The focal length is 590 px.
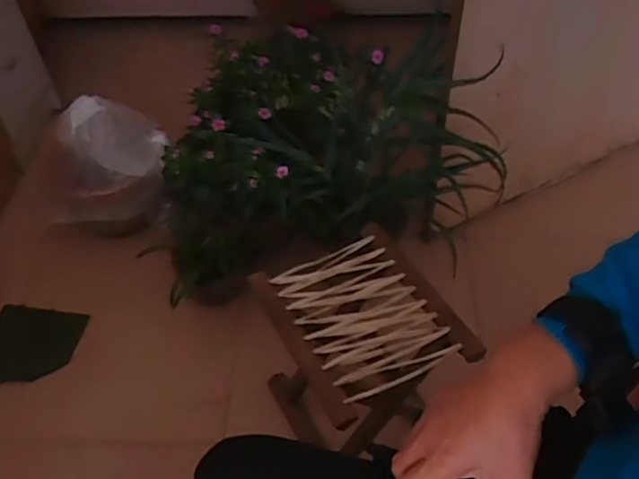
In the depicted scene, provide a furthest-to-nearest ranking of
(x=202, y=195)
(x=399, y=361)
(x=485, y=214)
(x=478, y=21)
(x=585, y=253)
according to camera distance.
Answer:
(x=585, y=253)
(x=485, y=214)
(x=202, y=195)
(x=478, y=21)
(x=399, y=361)

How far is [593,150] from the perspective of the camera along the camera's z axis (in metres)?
1.753

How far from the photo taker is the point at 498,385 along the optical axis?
44.1cm

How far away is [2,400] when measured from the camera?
1.375 m

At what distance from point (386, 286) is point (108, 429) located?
76.6 centimetres

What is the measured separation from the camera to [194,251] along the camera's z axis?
1475 mm

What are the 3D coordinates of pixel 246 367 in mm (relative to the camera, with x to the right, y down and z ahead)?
(-185, 323, 1496)

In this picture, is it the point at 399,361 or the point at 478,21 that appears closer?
the point at 399,361

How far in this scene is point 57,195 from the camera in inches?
59.62

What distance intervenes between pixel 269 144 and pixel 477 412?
89.9 centimetres

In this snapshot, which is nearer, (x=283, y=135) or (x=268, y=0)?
(x=283, y=135)

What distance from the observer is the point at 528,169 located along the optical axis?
1.663 metres

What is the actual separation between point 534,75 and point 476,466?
1173 millimetres

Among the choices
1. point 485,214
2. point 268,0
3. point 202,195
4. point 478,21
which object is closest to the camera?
point 478,21

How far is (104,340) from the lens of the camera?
1.438m

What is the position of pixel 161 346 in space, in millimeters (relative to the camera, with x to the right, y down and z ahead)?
(-392, 266, 1468)

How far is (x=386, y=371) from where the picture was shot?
0.993 metres

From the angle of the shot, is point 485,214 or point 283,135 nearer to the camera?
point 283,135

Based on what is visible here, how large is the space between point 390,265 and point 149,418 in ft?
2.426

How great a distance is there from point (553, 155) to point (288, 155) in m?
0.831

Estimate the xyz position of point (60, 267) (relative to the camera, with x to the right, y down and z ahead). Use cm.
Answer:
(-69.3, 7.6, 158.7)

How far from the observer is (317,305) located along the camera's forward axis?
1068 mm

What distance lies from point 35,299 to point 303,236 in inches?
29.34
